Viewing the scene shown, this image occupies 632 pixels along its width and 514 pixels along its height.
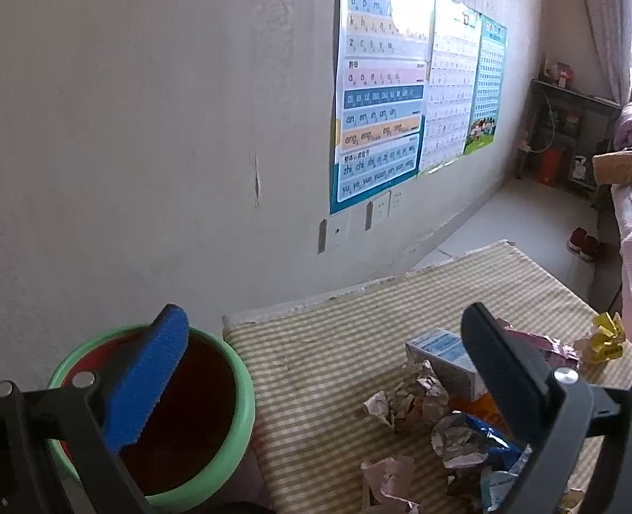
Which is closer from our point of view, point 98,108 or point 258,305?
point 98,108

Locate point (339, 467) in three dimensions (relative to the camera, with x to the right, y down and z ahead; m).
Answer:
(0.021, 0.205, 0.278)

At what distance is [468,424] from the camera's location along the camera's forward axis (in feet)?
0.81

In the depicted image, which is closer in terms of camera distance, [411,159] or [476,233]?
[411,159]

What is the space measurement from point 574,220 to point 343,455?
2043 mm

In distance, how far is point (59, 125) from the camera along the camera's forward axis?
1.024 ft

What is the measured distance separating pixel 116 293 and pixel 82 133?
265 mm

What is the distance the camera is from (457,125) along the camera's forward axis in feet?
3.57

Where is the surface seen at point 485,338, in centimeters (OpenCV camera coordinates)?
(5.1, 2.6, 9.1)

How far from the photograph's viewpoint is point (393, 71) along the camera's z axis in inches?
27.91

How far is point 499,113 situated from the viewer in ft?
4.56

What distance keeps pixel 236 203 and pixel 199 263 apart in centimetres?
12.9

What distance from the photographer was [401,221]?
1.06 metres

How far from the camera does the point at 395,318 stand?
445mm

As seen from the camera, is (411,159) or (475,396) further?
(411,159)

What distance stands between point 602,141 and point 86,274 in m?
2.91

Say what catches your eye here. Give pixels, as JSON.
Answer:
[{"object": "round green-rimmed bin", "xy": [220, 420]}]

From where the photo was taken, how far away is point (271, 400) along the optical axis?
33.8cm
